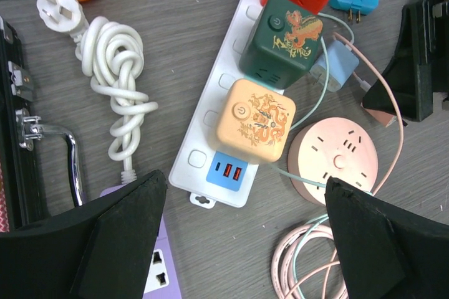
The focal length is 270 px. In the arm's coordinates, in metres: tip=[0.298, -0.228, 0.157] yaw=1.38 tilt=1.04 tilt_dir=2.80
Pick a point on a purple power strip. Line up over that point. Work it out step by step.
Purple power strip: pixel (162, 277)
Going straight down, the gripper lands at: (217, 186)
Offset right in the picture ≈ -0.048 m
Offset up in the picture ≈ -0.080 m
Picture right, in the arm's axes = (cos(yaw), sin(yaw)) = (cos(1.38), sin(1.38)) = (0.190, 0.982)
Picture up, in the arm's axes = (-sin(yaw), cos(yaw)) = (-0.982, 0.190)
Move = offset right · picture right + offset up · picture up = -0.048 · (0.190, 0.982) + (-0.080) · (-0.982, 0.190) = (0.069, -0.062) m
Target = tip + move = (0.298, -0.228) + (0.069, -0.062) = (0.367, -0.290) m
Length of the move = √(0.069² + (-0.062)²) = 0.093 m
Lined up before the move (within 0.02 m)? 0.093 ≥ 0.02, so no
